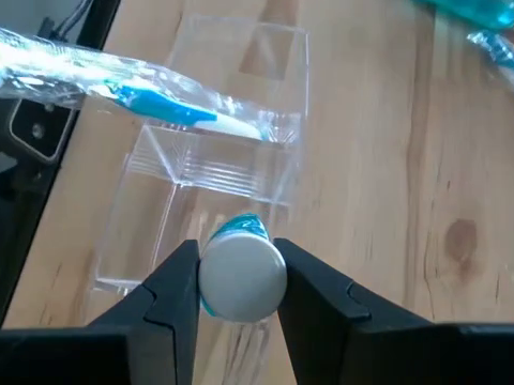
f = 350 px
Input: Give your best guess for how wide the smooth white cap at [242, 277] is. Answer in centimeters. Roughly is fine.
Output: My estimate is 2 centimeters.
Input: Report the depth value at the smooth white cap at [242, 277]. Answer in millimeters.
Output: Maybe 80 millimeters.
